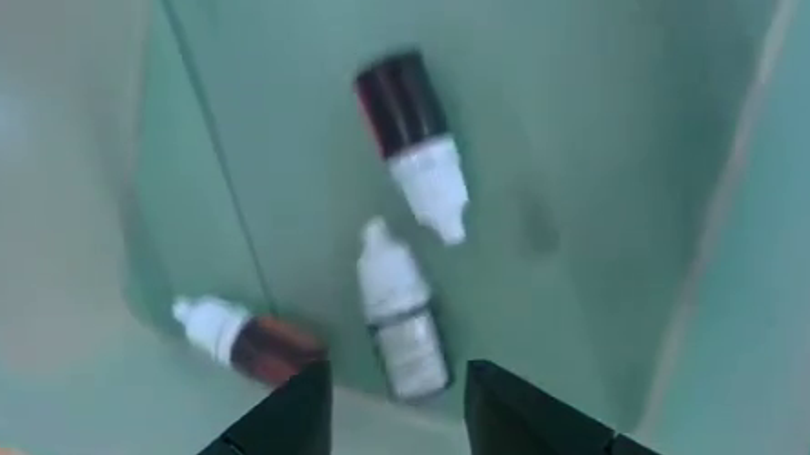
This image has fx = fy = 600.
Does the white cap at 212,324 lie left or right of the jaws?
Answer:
For the white cap at 212,324, it's left.
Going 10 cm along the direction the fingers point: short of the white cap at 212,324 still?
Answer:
No
